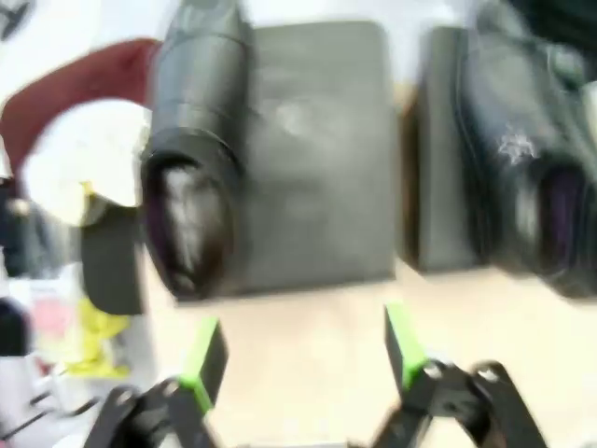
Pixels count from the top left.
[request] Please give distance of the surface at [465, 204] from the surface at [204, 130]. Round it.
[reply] ~24 cm
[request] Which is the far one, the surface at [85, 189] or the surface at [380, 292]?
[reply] the surface at [85, 189]
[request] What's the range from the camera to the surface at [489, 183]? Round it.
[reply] ~25 cm
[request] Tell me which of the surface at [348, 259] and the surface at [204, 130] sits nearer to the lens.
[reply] the surface at [204, 130]
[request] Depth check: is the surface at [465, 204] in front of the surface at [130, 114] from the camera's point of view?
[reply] yes
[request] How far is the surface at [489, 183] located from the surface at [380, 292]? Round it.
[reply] ~18 cm
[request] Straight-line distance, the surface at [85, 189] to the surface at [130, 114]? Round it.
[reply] ~33 cm
